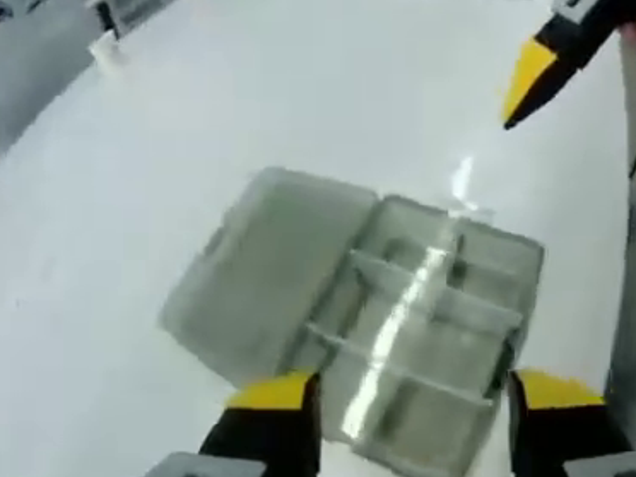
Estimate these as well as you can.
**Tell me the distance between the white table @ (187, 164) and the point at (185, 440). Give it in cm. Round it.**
29 cm.

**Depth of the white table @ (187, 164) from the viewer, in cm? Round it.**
40 cm.

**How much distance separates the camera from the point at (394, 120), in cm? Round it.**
36 cm.

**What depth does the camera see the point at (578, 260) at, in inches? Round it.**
9 in.

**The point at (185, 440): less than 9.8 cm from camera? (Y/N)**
N.

